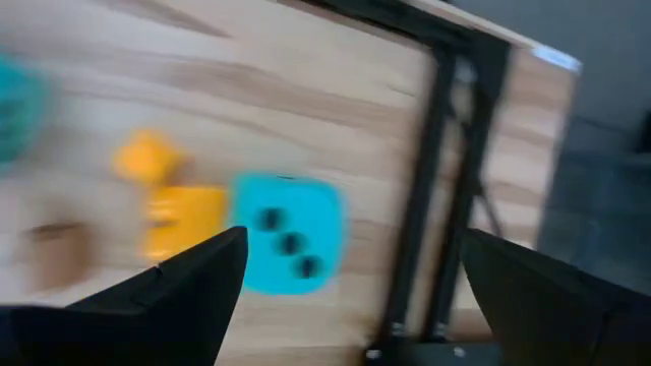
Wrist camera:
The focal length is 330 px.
The orange bricks at pixel 167,193 appears at a camera distance of 244mm.
Looking through the camera, point 575,132 is about 1381mm away.
The segment joining the cyan die at pixel 288,234 and the orange bricks at pixel 167,193 has a length of 99mm.
The camera is separated from the cyan die at pixel 288,234 by 222mm.
